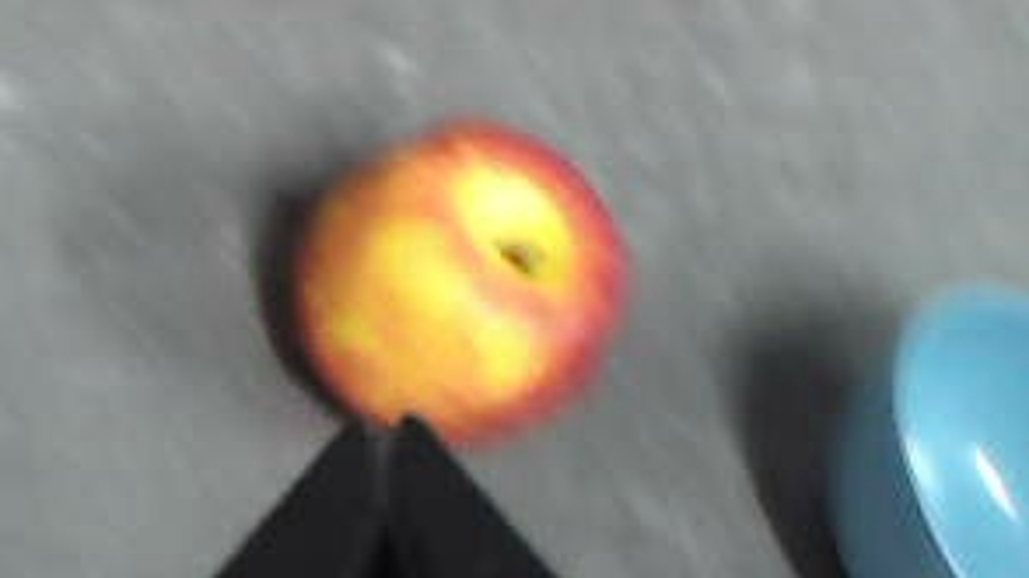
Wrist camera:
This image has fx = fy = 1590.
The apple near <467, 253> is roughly 8 centimeters across.
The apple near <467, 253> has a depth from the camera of 36 centimeters.
